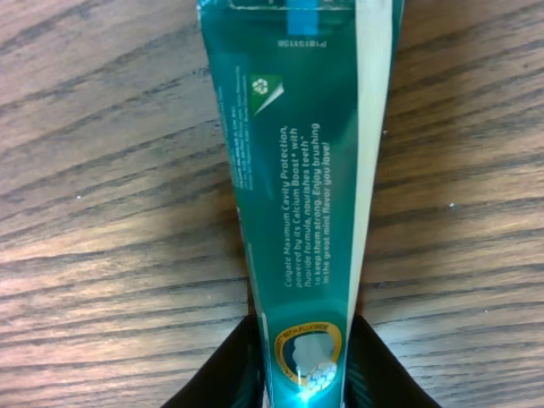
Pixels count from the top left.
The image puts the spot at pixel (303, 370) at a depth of 3.2 inches.
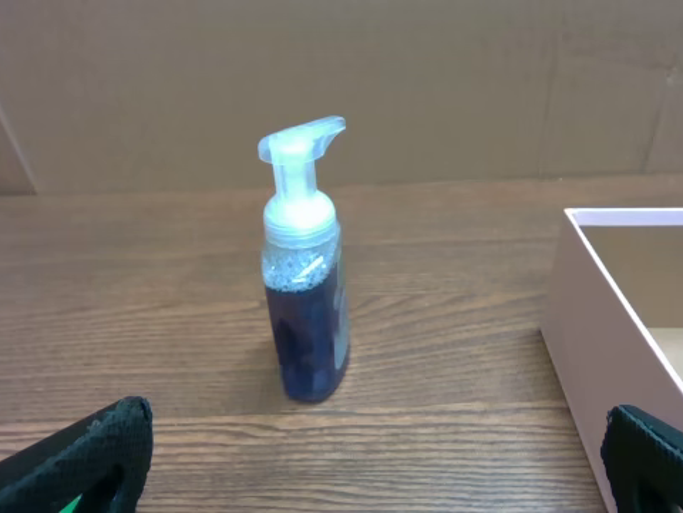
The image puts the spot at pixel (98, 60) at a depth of 21.8 inches.
